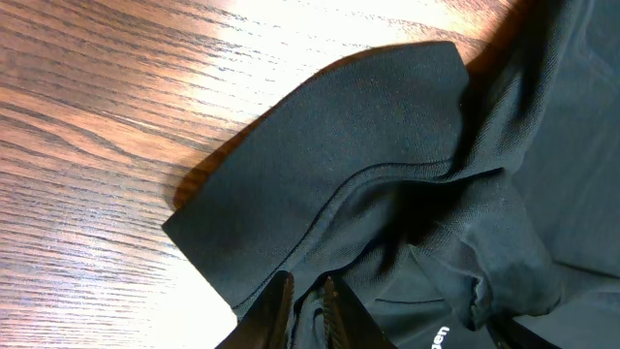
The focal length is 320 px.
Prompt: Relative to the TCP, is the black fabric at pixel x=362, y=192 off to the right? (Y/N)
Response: Y

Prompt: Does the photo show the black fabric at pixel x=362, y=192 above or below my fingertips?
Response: above

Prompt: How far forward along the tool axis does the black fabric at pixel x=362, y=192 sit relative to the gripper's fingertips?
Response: 72 mm

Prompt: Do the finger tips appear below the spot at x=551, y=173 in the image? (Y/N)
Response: Y

